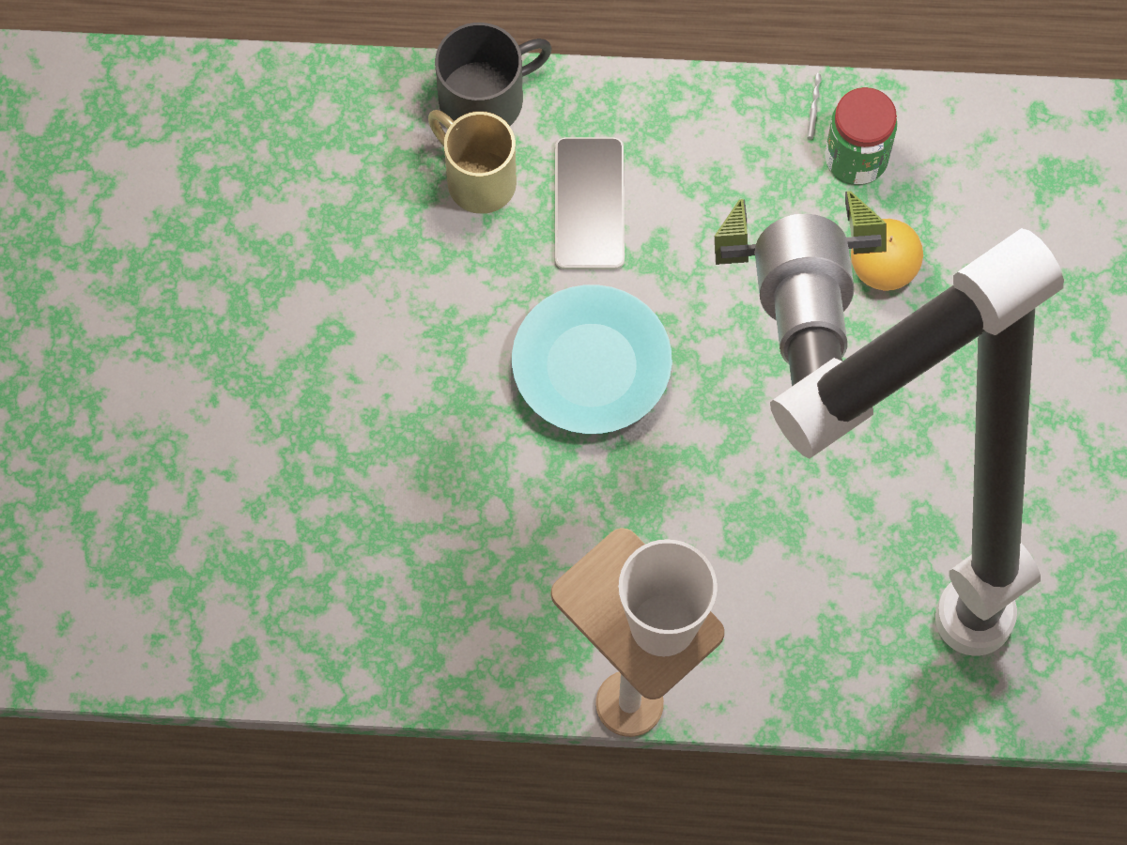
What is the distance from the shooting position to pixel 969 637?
2644 millimetres

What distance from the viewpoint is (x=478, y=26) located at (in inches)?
110.82

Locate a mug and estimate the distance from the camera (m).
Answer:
(477, 160), 2.848 m

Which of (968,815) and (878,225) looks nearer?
(878,225)

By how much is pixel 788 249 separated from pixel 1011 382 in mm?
232

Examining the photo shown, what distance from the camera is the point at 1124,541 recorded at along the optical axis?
8.900 ft

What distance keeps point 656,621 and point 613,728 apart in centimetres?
30.7

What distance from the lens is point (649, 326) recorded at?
109.11 inches

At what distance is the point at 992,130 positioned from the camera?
286.3 centimetres

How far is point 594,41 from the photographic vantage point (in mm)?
3630

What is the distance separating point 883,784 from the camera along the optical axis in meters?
3.295

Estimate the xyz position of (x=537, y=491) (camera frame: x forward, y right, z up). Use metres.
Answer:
(2.730, -0.025, -0.067)

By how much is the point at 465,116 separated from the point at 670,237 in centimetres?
23.9

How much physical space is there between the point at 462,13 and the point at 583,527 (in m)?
1.129

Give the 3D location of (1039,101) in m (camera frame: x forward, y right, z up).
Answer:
(2.874, 0.484, 0.326)

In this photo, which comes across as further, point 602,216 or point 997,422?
point 602,216

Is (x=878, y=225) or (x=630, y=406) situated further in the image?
(x=630, y=406)

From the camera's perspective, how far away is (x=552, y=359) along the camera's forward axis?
9.099ft
